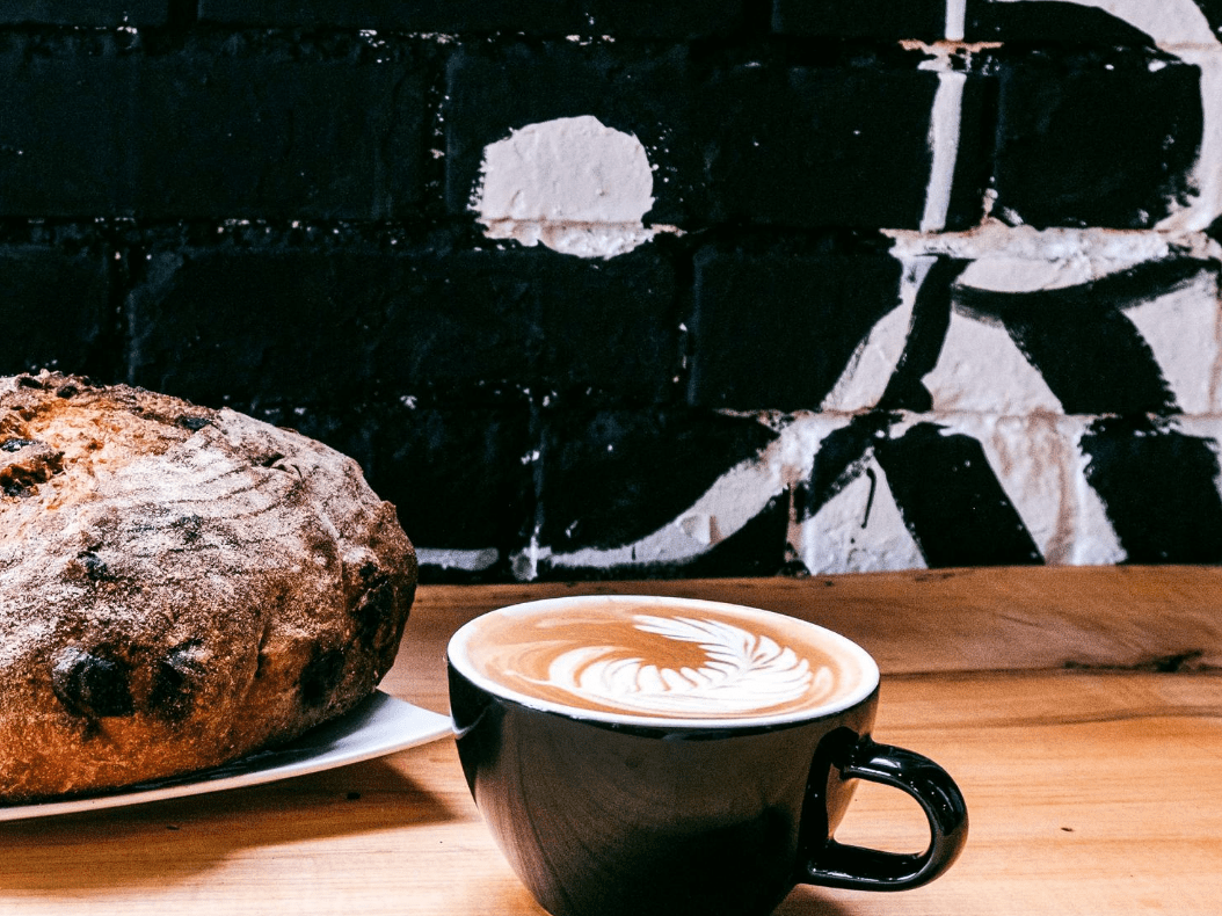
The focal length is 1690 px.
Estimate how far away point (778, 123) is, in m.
0.692
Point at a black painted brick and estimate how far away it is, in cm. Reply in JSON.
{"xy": [146, 136], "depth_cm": 67.7}
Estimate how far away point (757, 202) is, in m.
0.698
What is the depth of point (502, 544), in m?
0.721
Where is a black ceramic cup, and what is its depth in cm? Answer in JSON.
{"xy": [688, 798], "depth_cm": 36.8}
